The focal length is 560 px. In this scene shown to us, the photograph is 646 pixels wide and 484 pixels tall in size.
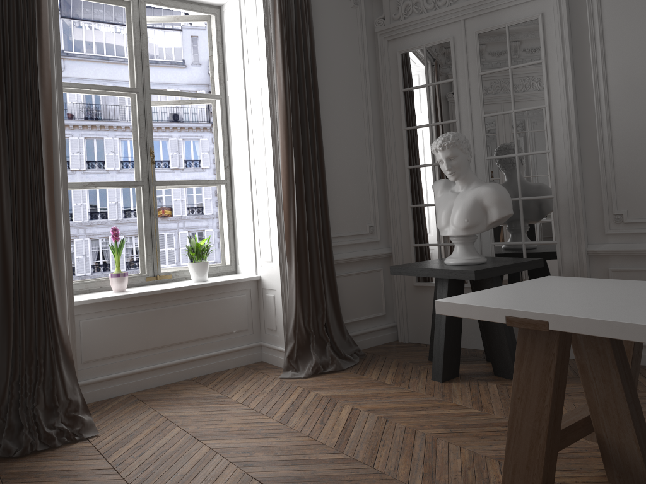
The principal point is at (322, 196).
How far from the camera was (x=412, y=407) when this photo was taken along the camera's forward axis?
3.24 metres

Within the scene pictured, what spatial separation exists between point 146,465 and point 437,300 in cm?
162

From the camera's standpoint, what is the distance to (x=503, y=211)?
368 cm

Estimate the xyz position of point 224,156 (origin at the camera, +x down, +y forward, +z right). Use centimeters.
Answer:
(-35, 479, -84)

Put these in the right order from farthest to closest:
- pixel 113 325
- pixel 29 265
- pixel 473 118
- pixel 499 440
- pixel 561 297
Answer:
pixel 473 118
pixel 113 325
pixel 29 265
pixel 499 440
pixel 561 297

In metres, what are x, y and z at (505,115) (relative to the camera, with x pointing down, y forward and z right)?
(-0.63, 4.26, 1.40)

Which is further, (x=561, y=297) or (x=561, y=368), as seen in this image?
(x=561, y=297)

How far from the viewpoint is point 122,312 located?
3897mm

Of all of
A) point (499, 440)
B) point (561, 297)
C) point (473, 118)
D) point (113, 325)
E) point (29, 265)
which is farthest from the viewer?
point (473, 118)

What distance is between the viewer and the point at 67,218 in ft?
11.1

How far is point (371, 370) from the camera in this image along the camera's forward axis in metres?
4.05

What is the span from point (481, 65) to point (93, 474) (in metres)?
3.73

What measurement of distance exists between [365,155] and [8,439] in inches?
128

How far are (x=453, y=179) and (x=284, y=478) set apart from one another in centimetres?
219

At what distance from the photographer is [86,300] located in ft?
12.2

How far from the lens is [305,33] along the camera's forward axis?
441 centimetres

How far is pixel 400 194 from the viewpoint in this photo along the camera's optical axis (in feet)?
15.8

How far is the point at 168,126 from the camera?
7405 mm

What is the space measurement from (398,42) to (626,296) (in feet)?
10.4

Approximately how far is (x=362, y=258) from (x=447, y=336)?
1.19m

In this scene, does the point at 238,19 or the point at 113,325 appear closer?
the point at 113,325

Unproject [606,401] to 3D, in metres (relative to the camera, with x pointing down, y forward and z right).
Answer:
(0.82, 2.25, 1.14)

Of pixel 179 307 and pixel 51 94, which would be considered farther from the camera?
pixel 179 307
